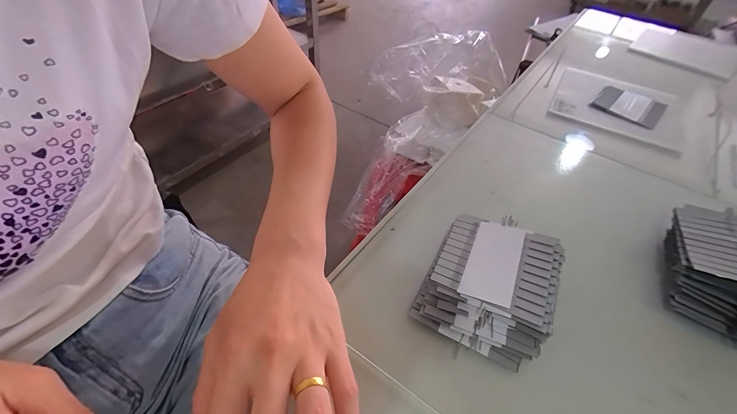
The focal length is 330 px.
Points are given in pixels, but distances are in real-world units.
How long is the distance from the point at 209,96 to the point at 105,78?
148.4cm

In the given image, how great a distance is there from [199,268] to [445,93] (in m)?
0.66

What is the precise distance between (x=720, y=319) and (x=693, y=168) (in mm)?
240

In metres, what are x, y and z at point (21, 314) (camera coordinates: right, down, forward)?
(-0.246, 0.076, 0.235)

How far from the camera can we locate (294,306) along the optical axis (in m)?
0.20

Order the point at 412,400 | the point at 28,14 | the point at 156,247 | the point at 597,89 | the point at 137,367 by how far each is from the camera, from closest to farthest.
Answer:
the point at 28,14, the point at 412,400, the point at 137,367, the point at 156,247, the point at 597,89

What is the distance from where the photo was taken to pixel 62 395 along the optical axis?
0.18 meters

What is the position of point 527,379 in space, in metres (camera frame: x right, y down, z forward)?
(0.105, 0.114, 0.218)

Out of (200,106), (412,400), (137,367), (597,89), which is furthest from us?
(200,106)

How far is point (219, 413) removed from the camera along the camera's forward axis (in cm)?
17.1

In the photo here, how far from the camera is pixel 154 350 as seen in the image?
0.30 metres

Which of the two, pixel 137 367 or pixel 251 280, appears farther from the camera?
pixel 137 367

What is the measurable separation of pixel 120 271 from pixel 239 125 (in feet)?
4.35

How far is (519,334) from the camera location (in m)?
0.23

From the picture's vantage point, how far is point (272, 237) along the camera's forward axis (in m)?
0.24

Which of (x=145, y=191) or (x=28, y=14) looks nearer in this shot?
(x=28, y=14)

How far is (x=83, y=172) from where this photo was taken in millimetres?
205

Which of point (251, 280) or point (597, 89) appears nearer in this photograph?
point (251, 280)

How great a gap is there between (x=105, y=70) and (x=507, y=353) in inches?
11.96

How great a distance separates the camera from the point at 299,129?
0.31 m

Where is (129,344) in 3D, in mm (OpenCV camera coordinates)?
(-206, 118, 286)

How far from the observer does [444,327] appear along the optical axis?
0.764 ft

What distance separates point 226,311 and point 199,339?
0.600 feet
